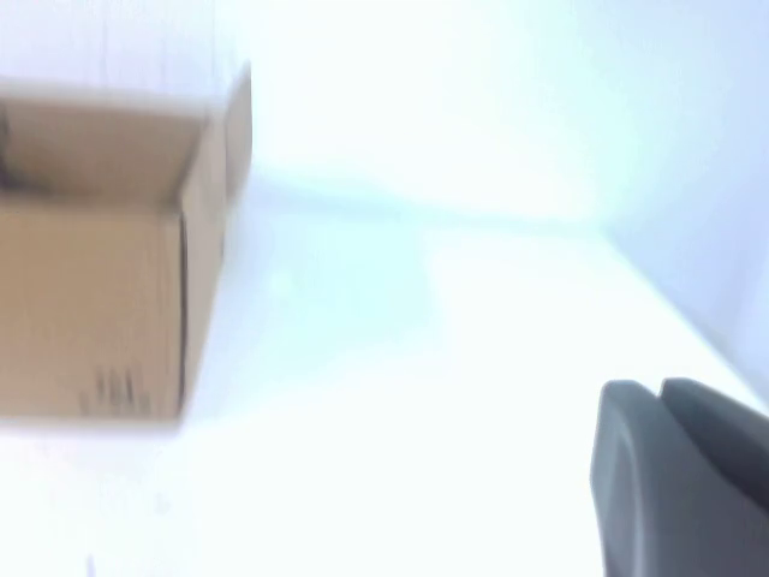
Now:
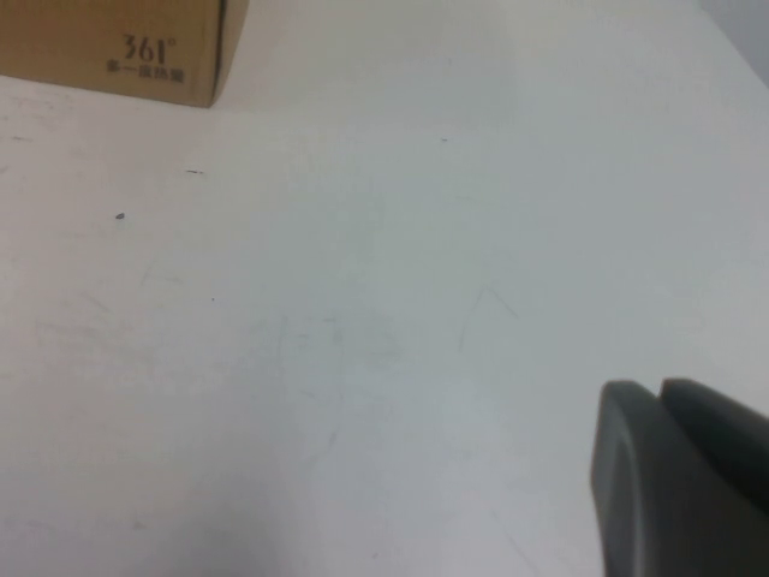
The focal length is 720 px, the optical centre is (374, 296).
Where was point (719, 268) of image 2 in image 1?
hidden
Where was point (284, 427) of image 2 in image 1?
out of view
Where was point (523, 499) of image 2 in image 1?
out of view
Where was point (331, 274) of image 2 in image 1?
out of view
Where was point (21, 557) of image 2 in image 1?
out of view
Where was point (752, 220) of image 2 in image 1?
hidden
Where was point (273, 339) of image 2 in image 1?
out of view
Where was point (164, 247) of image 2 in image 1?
out of view
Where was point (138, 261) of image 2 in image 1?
out of view
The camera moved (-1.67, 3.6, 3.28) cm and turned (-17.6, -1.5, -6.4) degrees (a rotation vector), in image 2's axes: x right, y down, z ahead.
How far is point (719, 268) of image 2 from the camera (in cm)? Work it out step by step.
Same point in image 1: hidden, so can't triangulate
Estimated depth ~ 37.2 cm
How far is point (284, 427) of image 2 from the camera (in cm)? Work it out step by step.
Same point in image 1: out of view, so can't triangulate
Estimated depth ~ 25.1 cm
